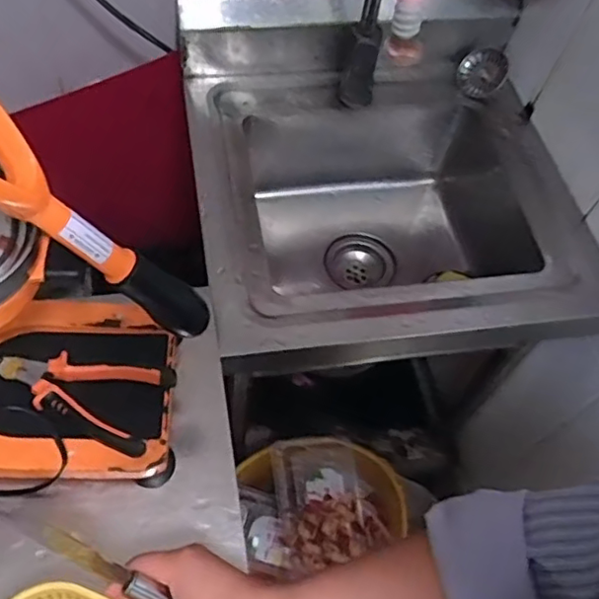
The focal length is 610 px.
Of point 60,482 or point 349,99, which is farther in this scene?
point 349,99

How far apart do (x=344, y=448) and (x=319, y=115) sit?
0.566 meters

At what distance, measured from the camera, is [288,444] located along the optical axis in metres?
1.059

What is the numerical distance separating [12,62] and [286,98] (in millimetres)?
846

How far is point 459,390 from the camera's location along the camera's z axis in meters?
1.326

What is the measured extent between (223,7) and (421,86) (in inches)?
12.73

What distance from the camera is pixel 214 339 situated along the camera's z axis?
677mm

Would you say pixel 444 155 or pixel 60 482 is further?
pixel 444 155

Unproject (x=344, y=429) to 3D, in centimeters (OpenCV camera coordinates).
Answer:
(9.8, 28.3, 134.7)

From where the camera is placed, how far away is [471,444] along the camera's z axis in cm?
119.6

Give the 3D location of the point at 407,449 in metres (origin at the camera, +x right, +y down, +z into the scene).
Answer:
(0.223, 0.312, 1.297)

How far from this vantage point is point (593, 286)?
764mm

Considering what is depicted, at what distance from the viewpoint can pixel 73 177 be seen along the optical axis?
112.6 cm

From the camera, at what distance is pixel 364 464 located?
1110mm

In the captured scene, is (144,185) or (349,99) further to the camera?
(144,185)

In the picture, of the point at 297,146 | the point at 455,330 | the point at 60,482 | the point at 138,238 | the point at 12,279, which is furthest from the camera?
the point at 138,238

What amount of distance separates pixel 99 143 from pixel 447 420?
0.911 meters

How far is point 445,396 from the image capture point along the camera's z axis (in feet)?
4.387

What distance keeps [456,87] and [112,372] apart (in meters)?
0.687

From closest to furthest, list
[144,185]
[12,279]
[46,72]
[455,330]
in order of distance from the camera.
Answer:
[12,279], [455,330], [144,185], [46,72]

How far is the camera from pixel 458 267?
0.994 m

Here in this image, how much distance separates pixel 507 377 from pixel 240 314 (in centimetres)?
54.6

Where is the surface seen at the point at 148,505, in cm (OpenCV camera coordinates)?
(-14.0, 19.1, 56.4)
